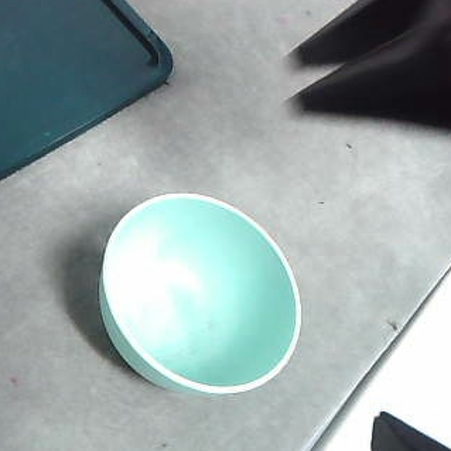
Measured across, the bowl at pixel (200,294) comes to 119 mm.
